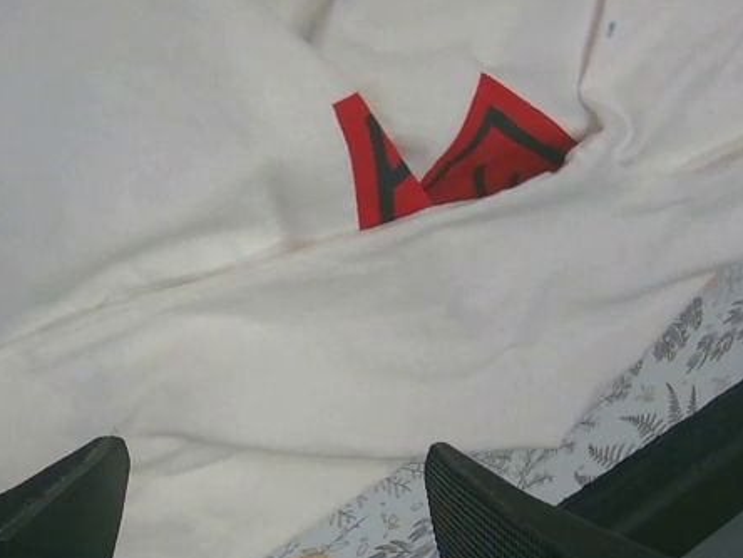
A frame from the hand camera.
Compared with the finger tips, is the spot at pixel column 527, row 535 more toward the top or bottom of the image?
bottom
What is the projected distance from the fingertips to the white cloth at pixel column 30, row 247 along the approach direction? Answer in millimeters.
114 mm
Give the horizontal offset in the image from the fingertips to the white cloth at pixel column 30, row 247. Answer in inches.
left 3.7 in
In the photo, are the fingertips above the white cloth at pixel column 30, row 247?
no
